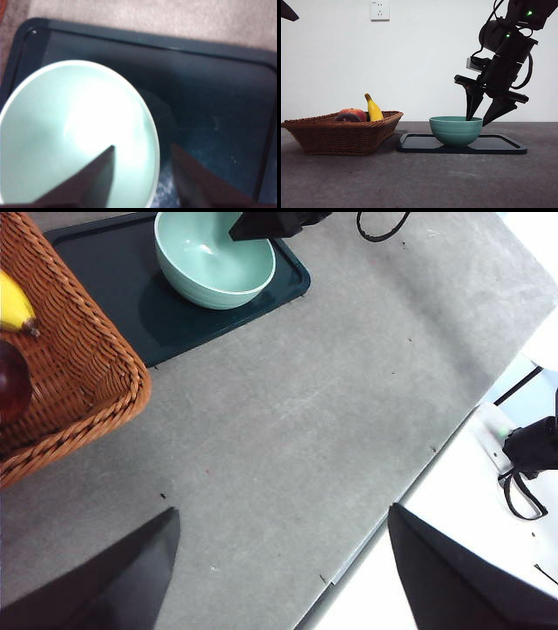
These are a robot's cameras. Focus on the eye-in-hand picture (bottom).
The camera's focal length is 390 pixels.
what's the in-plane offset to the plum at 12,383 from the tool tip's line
Left: 7.2 in / up: 0.1 in.
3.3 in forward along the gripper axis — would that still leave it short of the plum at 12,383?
Yes.
